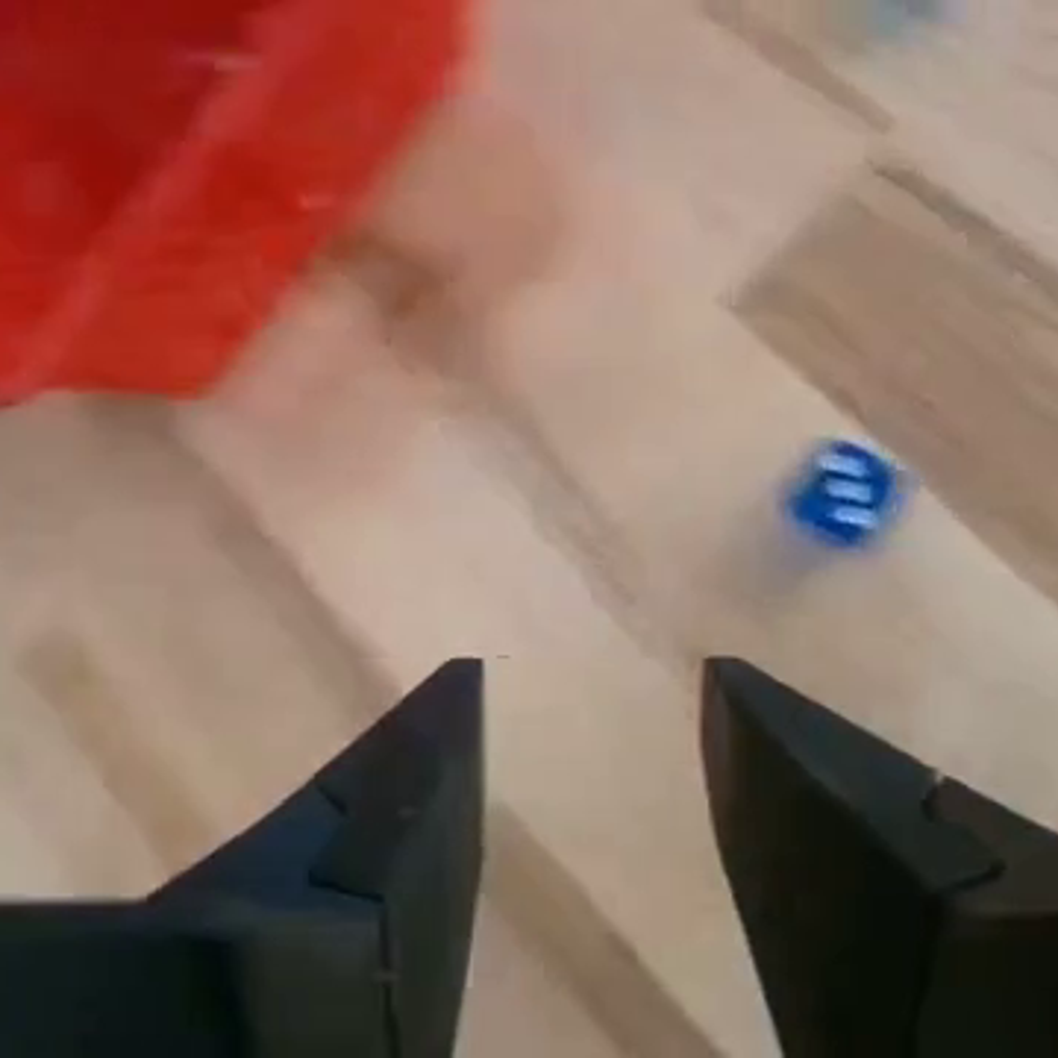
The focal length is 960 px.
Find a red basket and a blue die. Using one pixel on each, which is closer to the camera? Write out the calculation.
Red basket: at (74, 166), depth ≈ 20.2 cm
Blue die: at (844, 489), depth ≈ 15.3 cm
Compare the depths: 15.3 < 20.2
Answer: blue die
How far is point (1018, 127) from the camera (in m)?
0.16
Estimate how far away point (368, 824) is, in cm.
6.7
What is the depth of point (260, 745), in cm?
18.1
